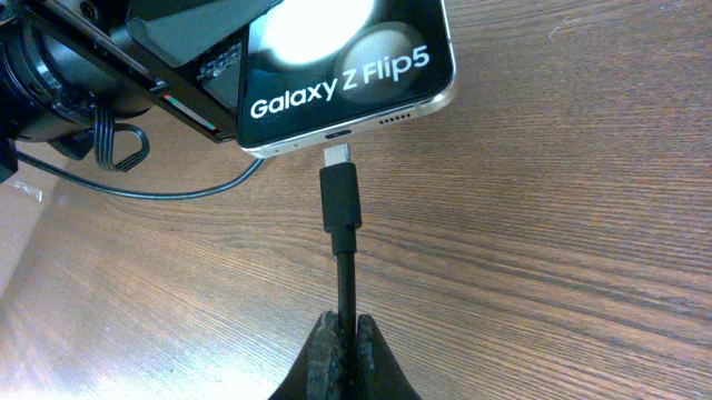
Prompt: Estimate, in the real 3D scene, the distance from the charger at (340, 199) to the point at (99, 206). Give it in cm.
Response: ~61.0 centimetres

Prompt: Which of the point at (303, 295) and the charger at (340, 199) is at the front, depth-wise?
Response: the charger at (340, 199)

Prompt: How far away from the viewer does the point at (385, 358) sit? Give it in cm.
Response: ~6.8 centimetres

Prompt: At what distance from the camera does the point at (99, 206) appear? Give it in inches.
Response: ~22.2 inches

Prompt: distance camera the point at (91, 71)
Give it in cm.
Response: ~15.2 centimetres

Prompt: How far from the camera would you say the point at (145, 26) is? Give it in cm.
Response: ~12.3 centimetres

